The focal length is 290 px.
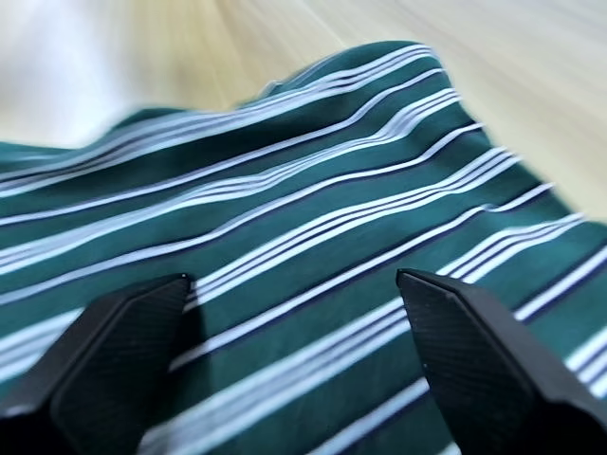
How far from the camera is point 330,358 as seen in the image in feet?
0.307

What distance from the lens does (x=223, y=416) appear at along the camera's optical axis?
86 millimetres

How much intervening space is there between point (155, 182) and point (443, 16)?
1.015 ft

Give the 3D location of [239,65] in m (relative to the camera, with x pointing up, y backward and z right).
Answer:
(0.118, -0.191, -0.042)

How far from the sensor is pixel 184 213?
0.117m

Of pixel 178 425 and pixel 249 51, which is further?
pixel 249 51

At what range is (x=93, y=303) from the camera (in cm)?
7.0

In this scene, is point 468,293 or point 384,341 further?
point 384,341

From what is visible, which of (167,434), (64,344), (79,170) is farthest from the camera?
(79,170)

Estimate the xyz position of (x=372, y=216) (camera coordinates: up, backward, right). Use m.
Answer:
(0.012, -0.121, 0.029)

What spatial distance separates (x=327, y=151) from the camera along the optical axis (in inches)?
5.65

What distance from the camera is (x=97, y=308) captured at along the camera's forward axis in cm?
6.8

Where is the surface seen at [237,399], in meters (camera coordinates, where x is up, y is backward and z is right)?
(-0.047, -0.088, -0.020)

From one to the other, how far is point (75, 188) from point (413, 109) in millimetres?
166

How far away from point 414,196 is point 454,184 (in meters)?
0.023

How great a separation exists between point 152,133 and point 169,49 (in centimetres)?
11.6

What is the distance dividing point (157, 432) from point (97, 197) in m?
0.094

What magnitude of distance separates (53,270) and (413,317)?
0.415ft

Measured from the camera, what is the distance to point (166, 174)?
0.127m

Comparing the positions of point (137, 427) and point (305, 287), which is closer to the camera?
point (137, 427)

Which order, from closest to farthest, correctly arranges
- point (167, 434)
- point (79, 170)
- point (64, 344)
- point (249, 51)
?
point (64, 344) < point (167, 434) < point (79, 170) < point (249, 51)

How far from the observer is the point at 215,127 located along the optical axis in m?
0.135

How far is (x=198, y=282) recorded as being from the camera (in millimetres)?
105
